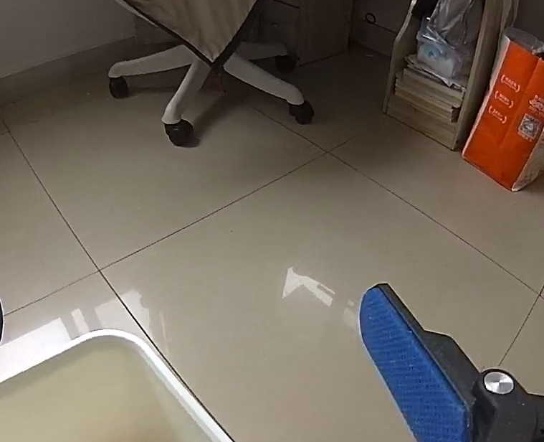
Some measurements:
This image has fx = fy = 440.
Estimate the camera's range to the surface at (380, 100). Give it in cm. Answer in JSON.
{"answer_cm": 127.0}
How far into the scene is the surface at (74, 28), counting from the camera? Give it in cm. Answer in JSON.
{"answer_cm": 115.7}
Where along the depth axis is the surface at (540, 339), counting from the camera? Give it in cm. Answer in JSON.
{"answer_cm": 68.3}
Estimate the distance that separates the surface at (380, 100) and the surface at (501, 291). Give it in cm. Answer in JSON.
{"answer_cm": 71.4}
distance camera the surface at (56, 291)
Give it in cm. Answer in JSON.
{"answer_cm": 68.6}
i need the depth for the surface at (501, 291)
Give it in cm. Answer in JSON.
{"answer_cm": 76.3}
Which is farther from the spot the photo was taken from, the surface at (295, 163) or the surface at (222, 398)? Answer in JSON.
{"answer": "surface at (295, 163)"}
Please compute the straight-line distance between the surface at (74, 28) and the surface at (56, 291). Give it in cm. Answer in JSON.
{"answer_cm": 88.4}
